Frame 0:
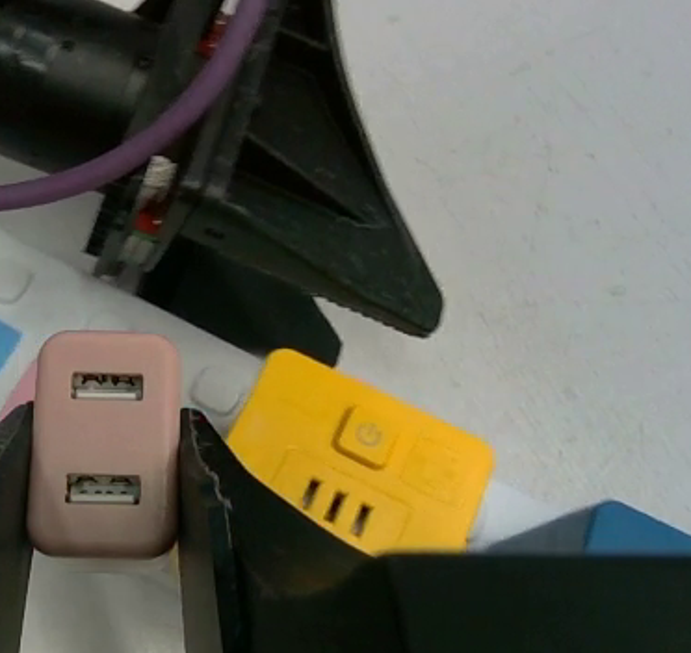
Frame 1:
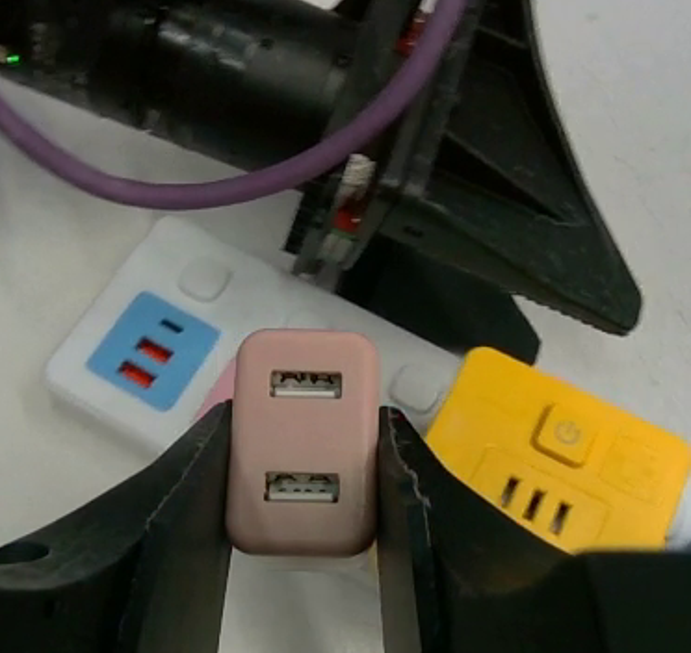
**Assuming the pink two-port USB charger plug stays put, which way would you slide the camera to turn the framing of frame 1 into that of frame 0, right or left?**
right

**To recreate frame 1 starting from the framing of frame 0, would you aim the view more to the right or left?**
left

